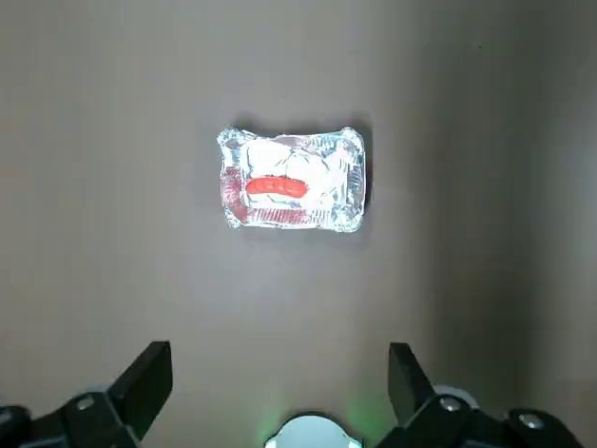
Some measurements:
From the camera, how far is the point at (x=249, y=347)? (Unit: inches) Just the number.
27.2
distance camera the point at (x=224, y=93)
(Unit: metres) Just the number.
0.595
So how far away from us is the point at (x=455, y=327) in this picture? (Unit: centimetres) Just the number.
64.0
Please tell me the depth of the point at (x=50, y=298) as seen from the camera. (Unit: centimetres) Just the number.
71.1
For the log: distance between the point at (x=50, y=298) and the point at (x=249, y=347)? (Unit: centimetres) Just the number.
39.8
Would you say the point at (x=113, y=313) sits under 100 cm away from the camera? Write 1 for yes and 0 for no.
1
